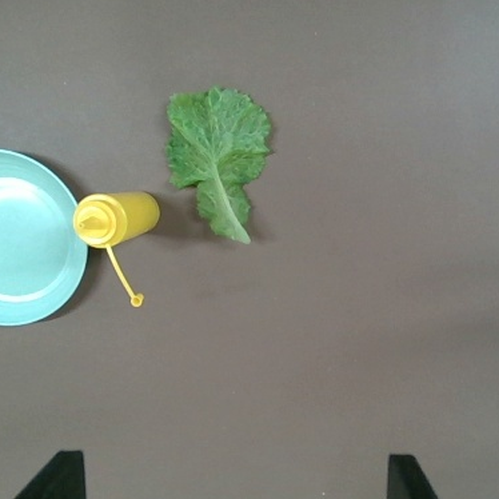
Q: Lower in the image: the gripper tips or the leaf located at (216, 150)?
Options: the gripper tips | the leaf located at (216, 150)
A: the gripper tips
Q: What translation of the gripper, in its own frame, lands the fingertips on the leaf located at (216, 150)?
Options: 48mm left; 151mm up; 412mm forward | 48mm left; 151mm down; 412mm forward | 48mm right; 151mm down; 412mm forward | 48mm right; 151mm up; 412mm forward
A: 48mm left; 151mm up; 412mm forward
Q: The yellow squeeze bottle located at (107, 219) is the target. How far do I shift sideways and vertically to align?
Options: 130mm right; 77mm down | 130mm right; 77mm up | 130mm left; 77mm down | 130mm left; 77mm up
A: 130mm left; 77mm up
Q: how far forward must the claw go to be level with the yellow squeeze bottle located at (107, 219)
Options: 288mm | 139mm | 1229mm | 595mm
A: 288mm
